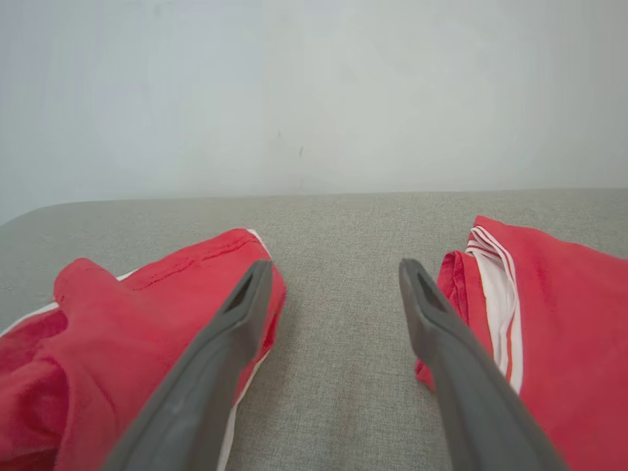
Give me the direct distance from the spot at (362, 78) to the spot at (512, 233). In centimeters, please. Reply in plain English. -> Straight-line distance, the spot at (362, 78) to the spot at (512, 233): 34.4 centimeters.
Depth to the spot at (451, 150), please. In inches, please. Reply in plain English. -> Looking through the camera, the spot at (451, 150) is about 19.5 inches away.
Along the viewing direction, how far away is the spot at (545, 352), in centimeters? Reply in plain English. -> The estimated depth of the spot at (545, 352) from the camera is 16.1 centimeters.
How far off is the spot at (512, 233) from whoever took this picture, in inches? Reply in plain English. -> The spot at (512, 233) sits 9.1 inches from the camera.
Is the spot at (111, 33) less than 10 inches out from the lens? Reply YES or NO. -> NO
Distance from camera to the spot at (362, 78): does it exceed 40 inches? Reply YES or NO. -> NO
